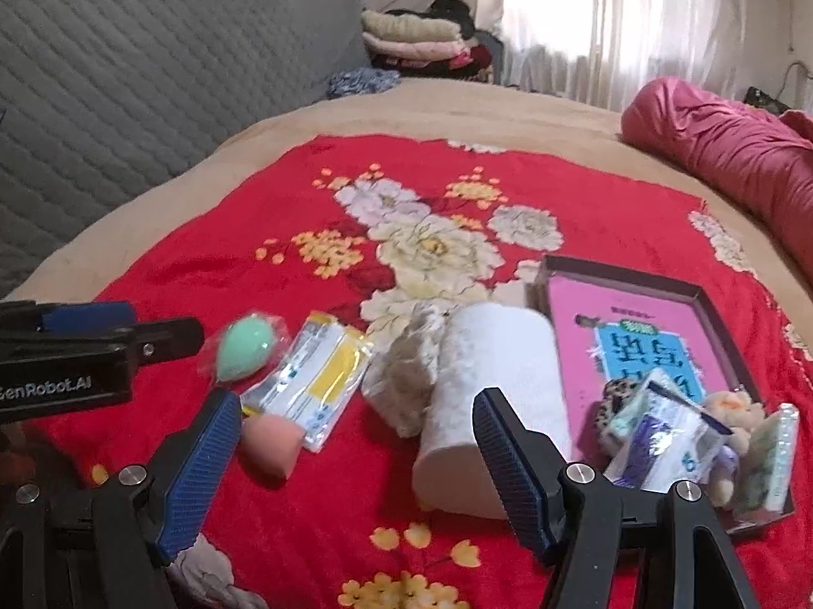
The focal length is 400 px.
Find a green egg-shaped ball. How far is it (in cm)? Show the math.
Pixel: (246, 342)
Edges: (230, 325), (254, 373)
Apparent span = sqrt((254 - 230)^2 + (373 - 325)^2) = 54 px
Real span ≈ 4.3 cm
Depth = focal length * real span / apparent span = 400 * 4.3 / 54 = 31.9 cm
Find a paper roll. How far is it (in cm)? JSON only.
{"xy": [494, 345], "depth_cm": 23.7}
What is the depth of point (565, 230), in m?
0.513
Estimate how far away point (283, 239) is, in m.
0.476
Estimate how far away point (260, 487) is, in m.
0.236
